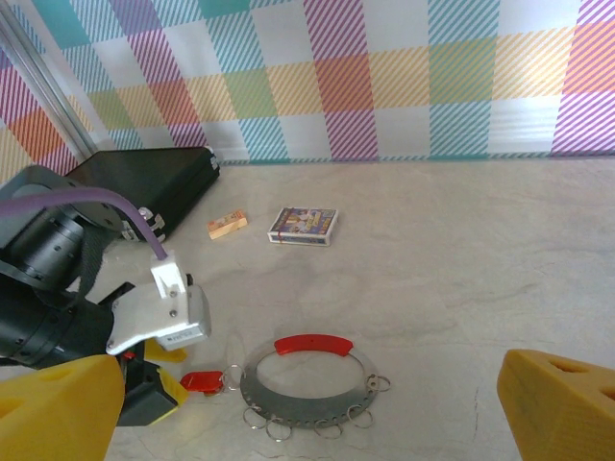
### Tell me the distance from the viewpoint to the surface at (69, 317). Use m.
0.267 metres.

### Is the surface at (272, 66) less than 2 metres out from the lens?
Yes.

### I'd like to know the distance between the surface at (69, 317) and the surface at (301, 29). Use m.
0.513 metres.

### For this image, determine the depth of the surface at (333, 395). Use m.
0.345 metres.

### Looking at this photo, what's the depth of the surface at (461, 267), in m?
0.427 metres.

